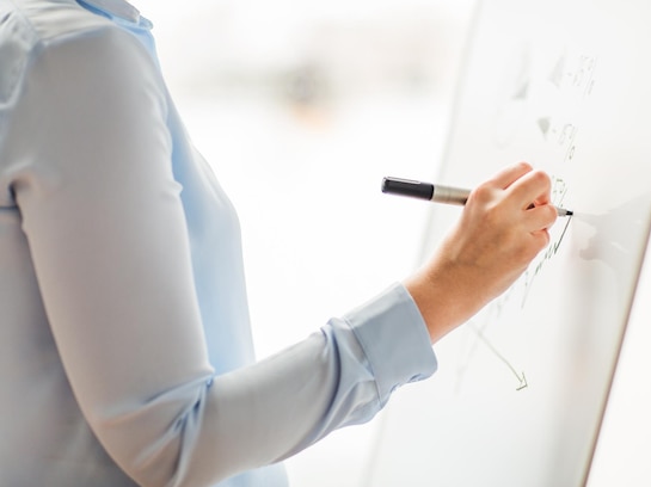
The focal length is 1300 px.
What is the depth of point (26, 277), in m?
0.87
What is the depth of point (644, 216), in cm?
92.3
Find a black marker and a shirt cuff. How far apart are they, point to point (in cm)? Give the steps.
Black marker: pixel (433, 191), depth ≈ 99.2 cm
Shirt cuff: pixel (393, 339), depth ≈ 90.4 cm
Difference across the image ≈ 11.1 cm
Depth difference = 99.2 − 90.4 = 8.8 cm
Distance = √(difference across the image² + depth difference²) = √(11.1² + 8.8²) = 14.2 cm
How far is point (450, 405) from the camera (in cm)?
121.0
